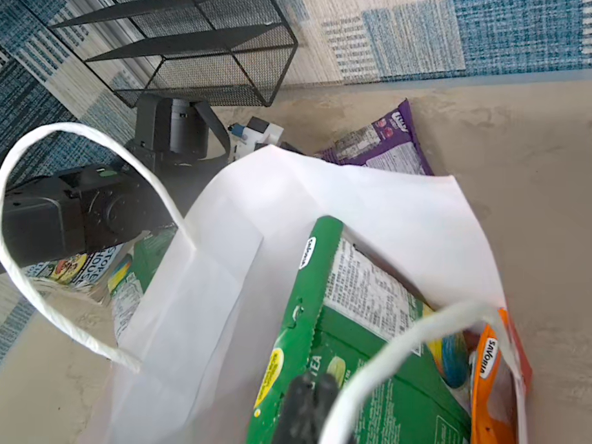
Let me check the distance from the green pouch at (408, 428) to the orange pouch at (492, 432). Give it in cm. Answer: Around 6.6 centimetres
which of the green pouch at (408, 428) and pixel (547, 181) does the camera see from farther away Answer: Pixel (547, 181)
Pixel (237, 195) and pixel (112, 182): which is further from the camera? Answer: Pixel (112, 182)
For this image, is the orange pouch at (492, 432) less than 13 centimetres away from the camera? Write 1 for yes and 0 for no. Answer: 0
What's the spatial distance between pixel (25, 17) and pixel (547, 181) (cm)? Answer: Around 82.5 centimetres
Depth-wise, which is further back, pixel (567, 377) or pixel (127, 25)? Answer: Pixel (127, 25)
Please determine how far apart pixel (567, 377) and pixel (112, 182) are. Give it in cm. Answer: Around 40.3 centimetres
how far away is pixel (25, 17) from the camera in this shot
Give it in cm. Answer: Around 71.8 centimetres
